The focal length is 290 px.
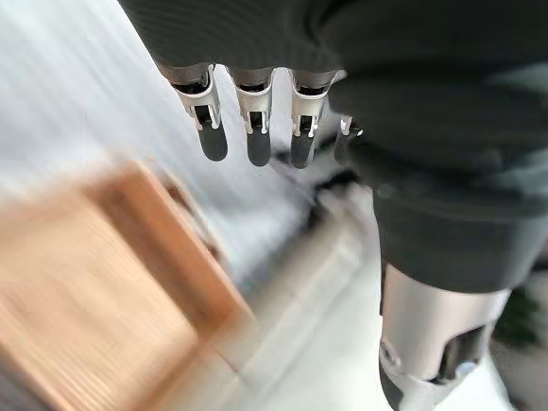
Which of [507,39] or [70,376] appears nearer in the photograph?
[507,39]

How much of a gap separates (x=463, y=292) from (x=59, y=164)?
2.442ft

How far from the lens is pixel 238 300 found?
0.526m

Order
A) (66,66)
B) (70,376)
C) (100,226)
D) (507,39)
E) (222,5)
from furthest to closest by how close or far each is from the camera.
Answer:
(66,66), (100,226), (70,376), (222,5), (507,39)

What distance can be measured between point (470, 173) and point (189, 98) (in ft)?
0.376

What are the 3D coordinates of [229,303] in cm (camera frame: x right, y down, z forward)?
(-8.3, 18.5, 53.5)

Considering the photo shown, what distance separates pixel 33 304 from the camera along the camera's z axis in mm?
420

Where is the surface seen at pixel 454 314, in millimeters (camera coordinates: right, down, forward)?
(40, 24, 63)

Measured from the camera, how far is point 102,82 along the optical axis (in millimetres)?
746

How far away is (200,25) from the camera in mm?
71

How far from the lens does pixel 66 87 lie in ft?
2.243

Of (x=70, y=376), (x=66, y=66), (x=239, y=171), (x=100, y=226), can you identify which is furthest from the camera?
(x=239, y=171)

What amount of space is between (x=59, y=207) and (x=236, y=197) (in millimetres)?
498

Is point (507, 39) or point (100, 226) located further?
point (100, 226)

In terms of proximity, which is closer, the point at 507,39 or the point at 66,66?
the point at 507,39

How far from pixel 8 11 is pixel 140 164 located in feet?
1.735

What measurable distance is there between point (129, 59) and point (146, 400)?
820 millimetres

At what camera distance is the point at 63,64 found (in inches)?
27.48

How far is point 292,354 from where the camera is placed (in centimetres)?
55.1

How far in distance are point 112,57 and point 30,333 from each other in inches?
27.25

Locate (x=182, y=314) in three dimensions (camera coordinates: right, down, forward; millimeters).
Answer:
(-176, 212, 555)

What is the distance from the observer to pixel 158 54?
0.294 feet

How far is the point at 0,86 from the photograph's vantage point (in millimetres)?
596
